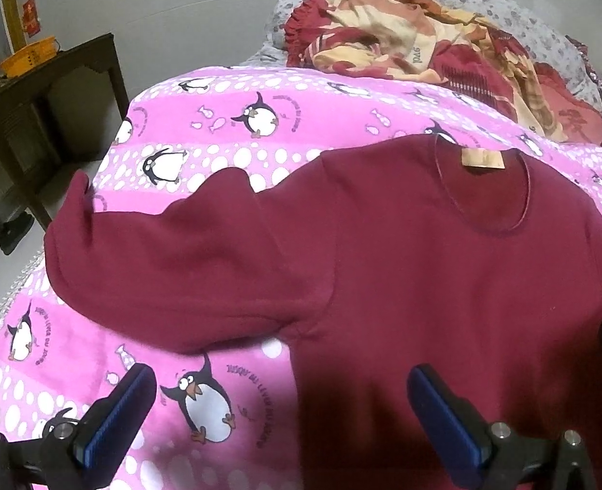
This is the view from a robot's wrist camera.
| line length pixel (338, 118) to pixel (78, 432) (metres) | 0.308 |
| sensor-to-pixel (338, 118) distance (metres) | 0.282 |
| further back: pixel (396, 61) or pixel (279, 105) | pixel (396, 61) |
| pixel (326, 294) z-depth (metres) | 0.186 |
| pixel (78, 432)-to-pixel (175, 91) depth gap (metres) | 0.266 |
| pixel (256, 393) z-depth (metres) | 0.163 |
